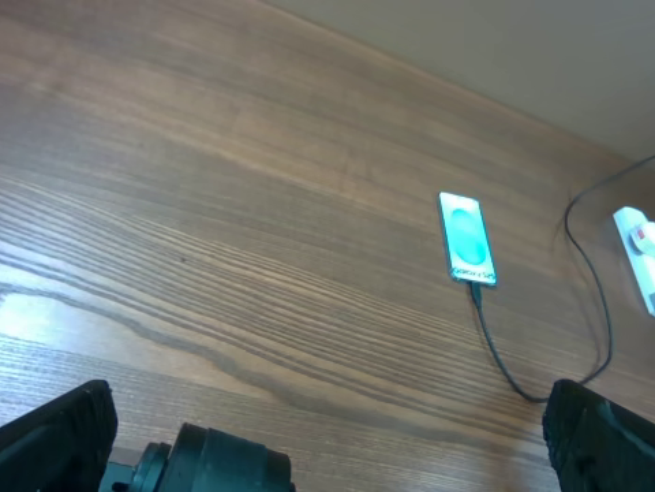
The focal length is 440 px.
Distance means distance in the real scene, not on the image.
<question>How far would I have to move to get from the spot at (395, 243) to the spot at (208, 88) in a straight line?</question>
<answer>0.333 m</answer>
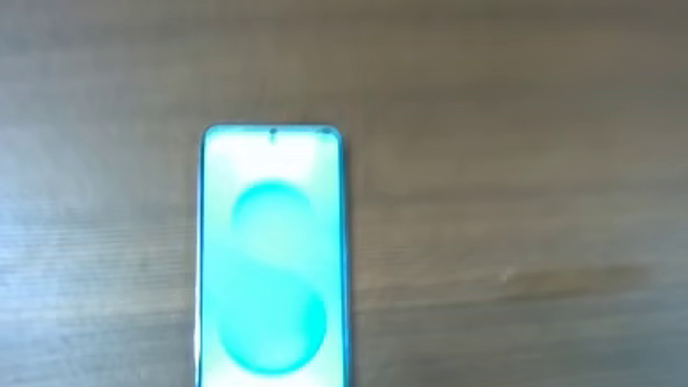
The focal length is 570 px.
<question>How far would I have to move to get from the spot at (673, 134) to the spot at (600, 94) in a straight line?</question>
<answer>0.049 m</answer>
